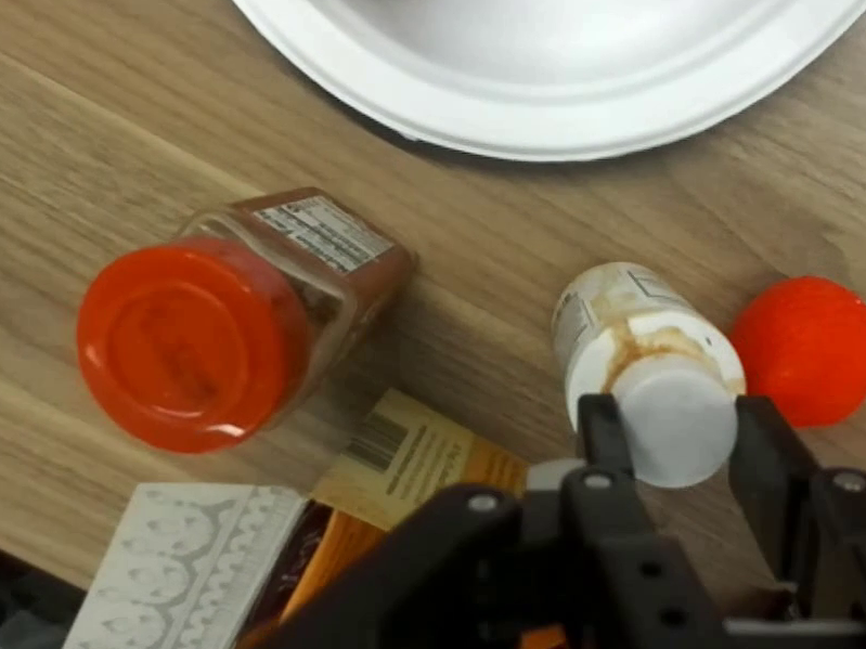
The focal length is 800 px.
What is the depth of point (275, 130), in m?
0.250
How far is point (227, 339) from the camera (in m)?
0.156
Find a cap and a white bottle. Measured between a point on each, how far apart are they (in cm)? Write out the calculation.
Cap: at (191, 314), depth ≈ 15.5 cm
White bottle: at (644, 352), depth ≈ 17.5 cm
Gap across the image ≈ 9.1 cm
Depth gap = 17.5 - 15.5 = 2.0 cm
Distance = sqrt(gap across the image^2 + depth gap^2) = sqrt(9.1^2 + 2.0^2) = 9.3 cm
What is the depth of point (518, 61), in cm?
23.2
